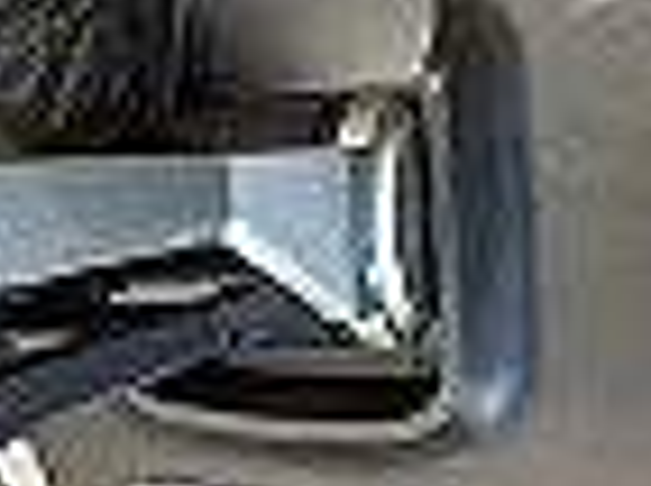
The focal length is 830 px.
<question>Distance, the point at 481,398 to the point at 600,288 in centimetres?</question>
<answer>7.5 cm</answer>
<question>Depth reading at the point at 233,261 in centimetres?</question>
<answer>30.5 cm</answer>
<question>farther from camera: the point at 527,453 or the point at 4,50?</question>
<answer>the point at 527,453</answer>
<question>what is distance of the point at 600,288 to the camera
(Unit: centimetres)</question>
<answer>38.6 cm</answer>
<question>Q: distance between the point at 398,261 and the point at 527,453 in centimetres?</question>
<answer>11.5 cm</answer>
